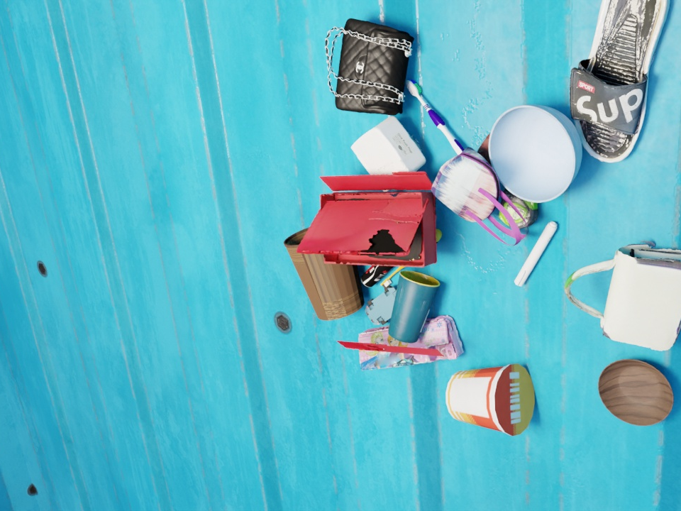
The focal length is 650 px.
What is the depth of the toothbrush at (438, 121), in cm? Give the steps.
Edge pixels: (407, 80), (461, 152)
True size parallel to the image plane ≈ 15.3 cm
Size in the image = √((461 - 407)² + (152 - 80)²) = 90 px
Depth = focal length × true size / size in the image = 650 × 15.3 / 90 = 110.5 cm
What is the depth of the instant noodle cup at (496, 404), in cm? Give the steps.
Edge pixels: (445, 399), (535, 399)
True size parallel to the image plane ≈ 16.3 cm
Size in the image = 535 - 445 = 90 px
Depth = focal length × true size / size in the image = 650 × 16.3 / 90 = 117.7 cm
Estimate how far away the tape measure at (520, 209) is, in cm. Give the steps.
Edge pixels: (498, 198), (537, 215)
True size parallel to the image plane ≈ 7.0 cm
Size in the image = √((537 - 498)² + (215 - 198)²) = 43 px
Depth = focal length × true size / size in the image = 650 × 7.0 / 43 = 105.8 cm
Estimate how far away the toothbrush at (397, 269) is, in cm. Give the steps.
Edge pixels: (381, 286), (441, 231)
True size parallel to the image plane ≈ 15.3 cm
Size in the image = √((441 - 381)² + (286 - 231)²) = 81 px
Depth = focal length × true size / size in the image = 650 × 15.3 / 81 = 122.8 cm
